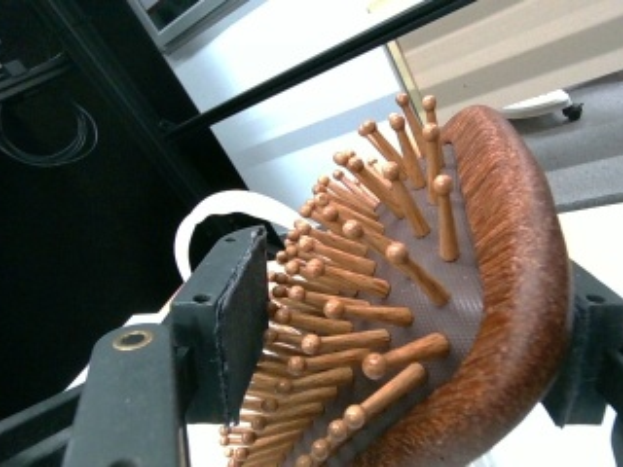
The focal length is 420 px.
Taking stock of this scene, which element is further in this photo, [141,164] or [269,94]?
[141,164]

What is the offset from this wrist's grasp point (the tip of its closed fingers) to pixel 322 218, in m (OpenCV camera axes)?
(-0.014, -0.013, 0.012)

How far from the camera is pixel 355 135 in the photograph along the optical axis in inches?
55.65

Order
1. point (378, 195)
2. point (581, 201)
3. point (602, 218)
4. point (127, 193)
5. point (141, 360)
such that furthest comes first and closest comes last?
point (127, 193) → point (581, 201) → point (602, 218) → point (378, 195) → point (141, 360)

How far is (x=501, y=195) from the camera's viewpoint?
2.95 inches

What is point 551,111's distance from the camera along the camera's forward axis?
1579 millimetres

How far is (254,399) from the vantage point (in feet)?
0.353

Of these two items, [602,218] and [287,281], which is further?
[602,218]

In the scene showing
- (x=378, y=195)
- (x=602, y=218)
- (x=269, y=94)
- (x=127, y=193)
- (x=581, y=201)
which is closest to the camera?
(x=378, y=195)

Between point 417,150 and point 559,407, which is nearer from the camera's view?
point 559,407

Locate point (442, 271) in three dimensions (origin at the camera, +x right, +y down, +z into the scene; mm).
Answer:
(28, 8, 86)

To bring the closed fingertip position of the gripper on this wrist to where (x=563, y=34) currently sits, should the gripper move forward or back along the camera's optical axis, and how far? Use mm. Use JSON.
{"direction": "forward", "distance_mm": 903}

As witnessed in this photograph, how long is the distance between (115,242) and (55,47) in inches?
23.23

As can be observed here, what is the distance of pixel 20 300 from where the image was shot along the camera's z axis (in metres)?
1.210

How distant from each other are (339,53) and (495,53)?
47.0 centimetres

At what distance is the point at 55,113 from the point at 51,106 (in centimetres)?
2.3

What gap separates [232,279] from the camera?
8.8cm

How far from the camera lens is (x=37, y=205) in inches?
49.56

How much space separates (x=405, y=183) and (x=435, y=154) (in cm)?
1.5

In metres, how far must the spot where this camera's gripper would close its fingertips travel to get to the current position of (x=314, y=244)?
0.018

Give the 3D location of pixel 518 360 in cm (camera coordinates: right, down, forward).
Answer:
(3.1, 1.9, 6.0)

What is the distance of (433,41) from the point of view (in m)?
1.146

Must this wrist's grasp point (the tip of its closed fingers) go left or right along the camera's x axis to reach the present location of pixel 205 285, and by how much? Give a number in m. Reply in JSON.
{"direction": "left", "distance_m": 0.038}

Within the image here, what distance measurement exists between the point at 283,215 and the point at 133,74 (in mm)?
1353

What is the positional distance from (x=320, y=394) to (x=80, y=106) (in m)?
1.491

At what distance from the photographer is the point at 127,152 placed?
1.412m

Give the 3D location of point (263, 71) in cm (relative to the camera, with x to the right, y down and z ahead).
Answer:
(-15.2, -53.0, 139.1)
